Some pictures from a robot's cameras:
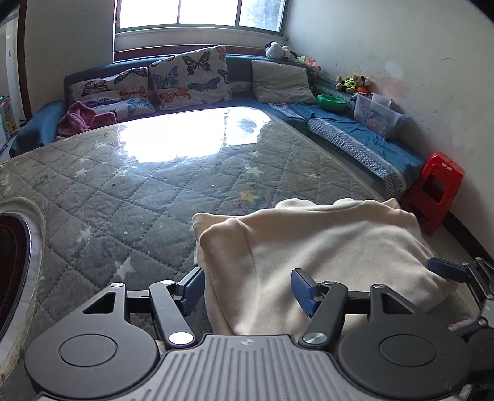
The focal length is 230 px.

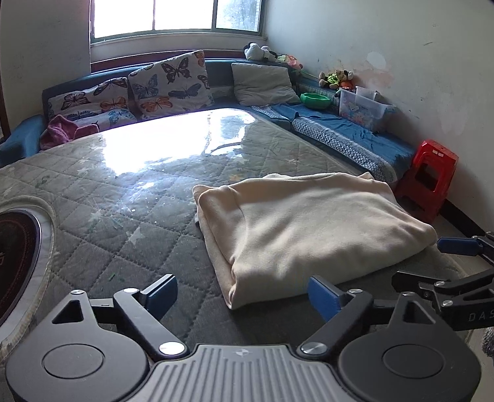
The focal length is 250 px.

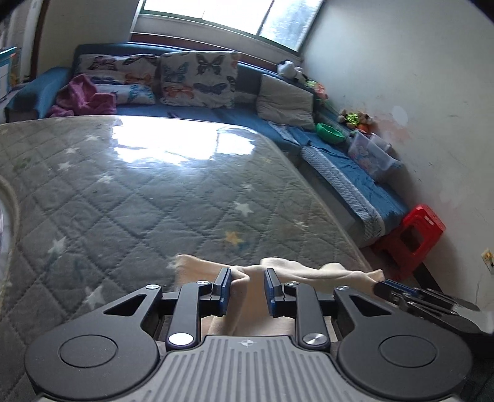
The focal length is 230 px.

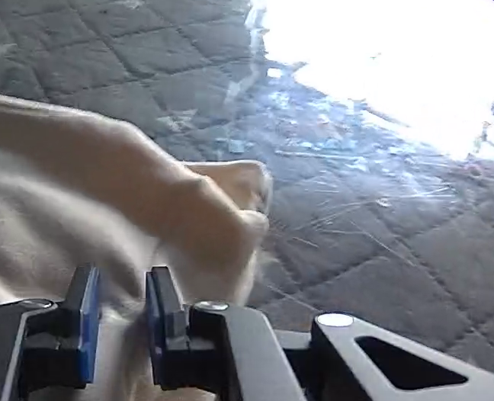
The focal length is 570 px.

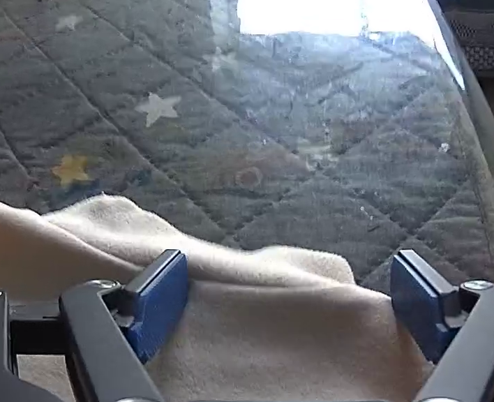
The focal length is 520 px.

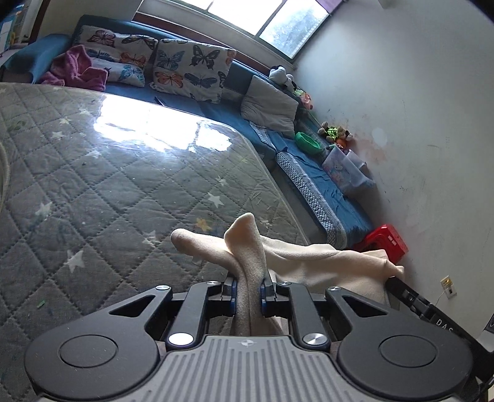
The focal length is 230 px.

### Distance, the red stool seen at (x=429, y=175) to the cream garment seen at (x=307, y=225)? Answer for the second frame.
My estimate is 1645 mm.

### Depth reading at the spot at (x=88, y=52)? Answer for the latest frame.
The camera is 871 mm from the spot at (x=88, y=52).

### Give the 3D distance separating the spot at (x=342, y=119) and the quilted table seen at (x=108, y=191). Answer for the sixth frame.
About 2334 mm.

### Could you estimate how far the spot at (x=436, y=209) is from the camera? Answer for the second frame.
It's 1299 mm away.

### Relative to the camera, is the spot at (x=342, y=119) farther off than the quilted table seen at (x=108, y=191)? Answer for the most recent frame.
Yes.

